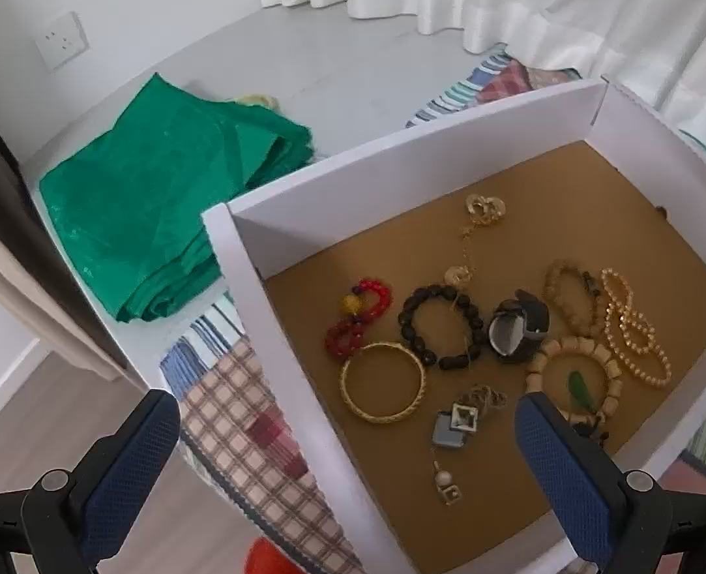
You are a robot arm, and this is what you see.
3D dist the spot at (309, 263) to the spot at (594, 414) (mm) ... 275
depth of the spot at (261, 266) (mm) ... 334
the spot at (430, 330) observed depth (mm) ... 321
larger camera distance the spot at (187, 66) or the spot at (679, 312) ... spot at (187, 66)
